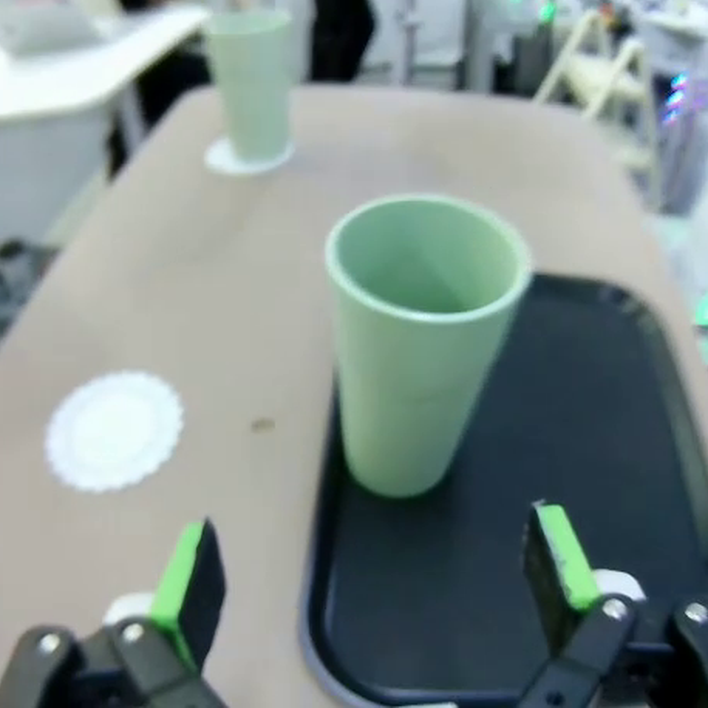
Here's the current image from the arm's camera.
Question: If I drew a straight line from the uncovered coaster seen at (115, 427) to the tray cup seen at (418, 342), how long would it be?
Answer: 24.3 cm.

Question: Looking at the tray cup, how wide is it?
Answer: 7.6 cm.

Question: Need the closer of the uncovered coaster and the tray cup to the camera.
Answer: The tray cup.

